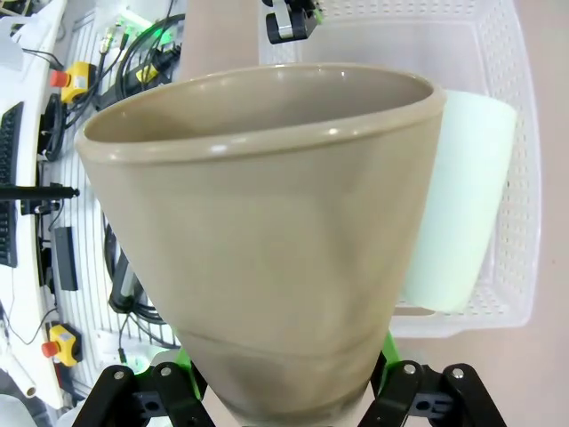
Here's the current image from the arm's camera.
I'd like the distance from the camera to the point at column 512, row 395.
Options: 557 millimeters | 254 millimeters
254 millimeters
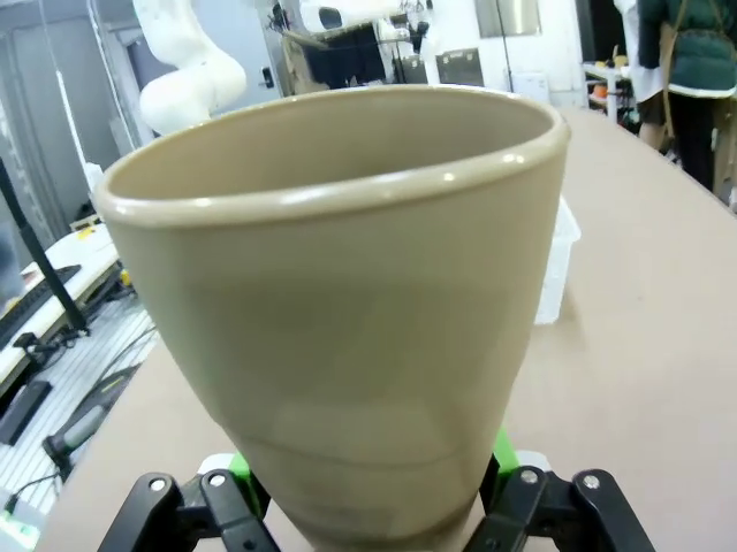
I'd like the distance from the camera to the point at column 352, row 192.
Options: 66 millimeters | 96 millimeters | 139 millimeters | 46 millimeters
46 millimeters
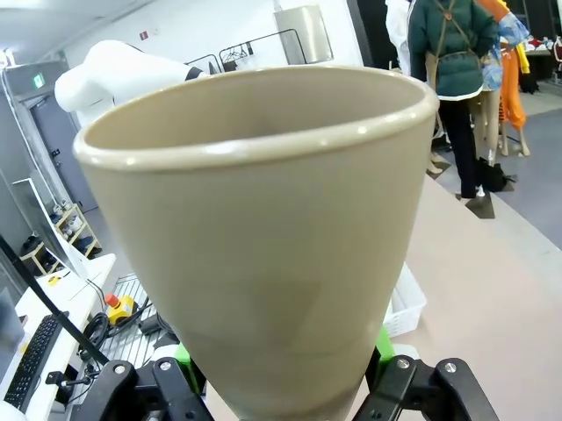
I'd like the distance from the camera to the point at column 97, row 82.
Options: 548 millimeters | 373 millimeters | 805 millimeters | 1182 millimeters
548 millimeters
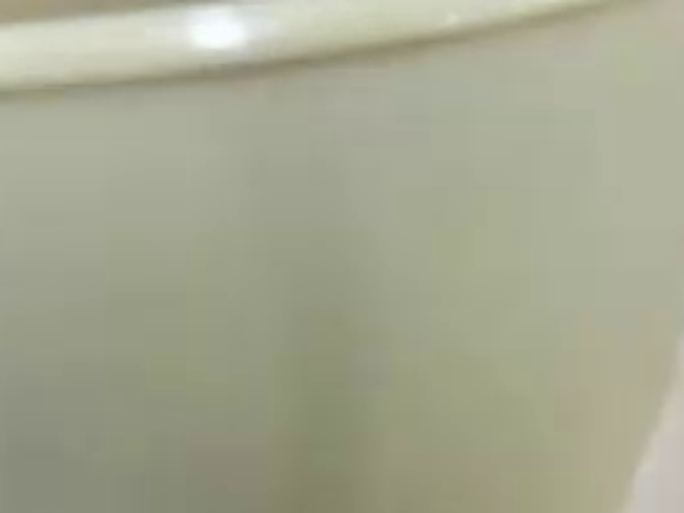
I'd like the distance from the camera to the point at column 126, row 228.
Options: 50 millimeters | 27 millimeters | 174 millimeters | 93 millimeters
50 millimeters
